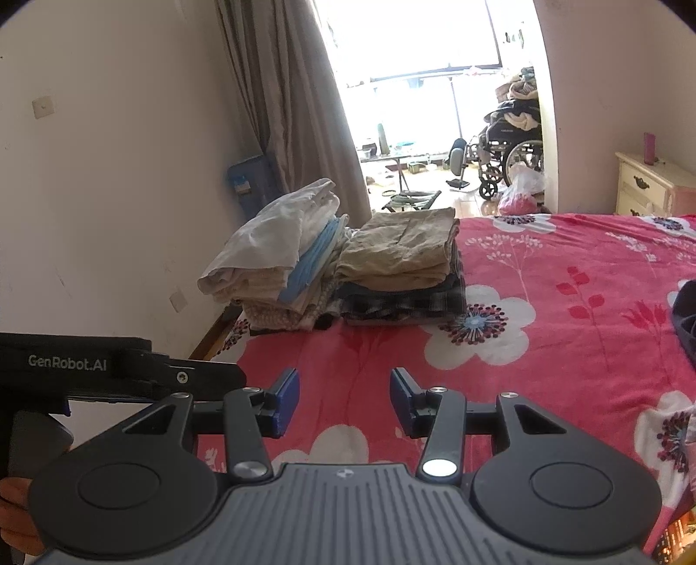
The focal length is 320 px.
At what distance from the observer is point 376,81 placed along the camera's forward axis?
2.639 m

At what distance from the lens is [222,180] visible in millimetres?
1658

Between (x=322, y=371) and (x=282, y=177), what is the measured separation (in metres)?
1.442

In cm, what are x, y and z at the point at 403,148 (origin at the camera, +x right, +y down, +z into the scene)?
(41.0, -109.3, 216.5)

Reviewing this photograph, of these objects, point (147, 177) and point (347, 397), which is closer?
point (347, 397)

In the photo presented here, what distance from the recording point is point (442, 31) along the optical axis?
2207 mm

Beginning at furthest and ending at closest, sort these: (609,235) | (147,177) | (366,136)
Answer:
(366,136) → (147,177) → (609,235)

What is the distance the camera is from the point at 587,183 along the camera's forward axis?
135.6 cm

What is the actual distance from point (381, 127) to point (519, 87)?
1.011 meters

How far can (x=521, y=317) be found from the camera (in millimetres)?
571

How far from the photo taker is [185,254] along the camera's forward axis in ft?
4.688

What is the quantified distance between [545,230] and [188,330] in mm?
1522

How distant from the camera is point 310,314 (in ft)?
2.246

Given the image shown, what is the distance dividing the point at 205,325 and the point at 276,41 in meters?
1.595

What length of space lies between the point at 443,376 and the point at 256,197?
155.0 cm

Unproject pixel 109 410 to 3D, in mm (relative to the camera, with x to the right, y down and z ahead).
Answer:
(-924, 432, 958)

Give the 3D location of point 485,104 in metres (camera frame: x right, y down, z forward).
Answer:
(1.308, -1.844, 2.472)

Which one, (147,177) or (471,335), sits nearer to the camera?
(471,335)

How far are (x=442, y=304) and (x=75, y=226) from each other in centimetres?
122.1

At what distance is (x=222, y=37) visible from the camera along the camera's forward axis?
4.358 feet

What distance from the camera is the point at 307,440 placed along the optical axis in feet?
1.562

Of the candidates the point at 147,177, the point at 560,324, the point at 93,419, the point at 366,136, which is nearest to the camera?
the point at 560,324

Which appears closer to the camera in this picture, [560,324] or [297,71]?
[560,324]
